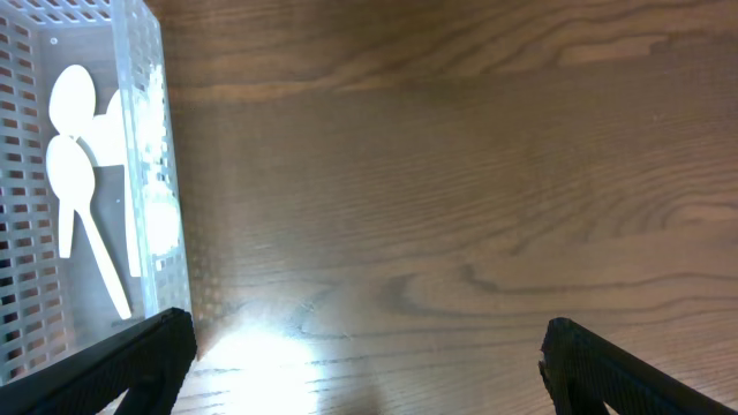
<question>What's the spatial distance between pixel (87,271) and pixel (212,261) (cm)? Format: JSON</question>
<answer>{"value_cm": 10.8}</answer>
<question>What depth would a depth sensor at the camera report for pixel (87,271) (cm)? Format: JSON</question>
<answer>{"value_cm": 32.8}</answer>
<question>What's the spatial distance between pixel (329,232) and pixel (574,293) (cm)? Format: JSON</question>
<answer>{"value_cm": 25.3}</answer>
<question>For this image, determine the depth of pixel (437,40). Measure in cm. Format: JSON</question>
<answer>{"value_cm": 35.9}</answer>
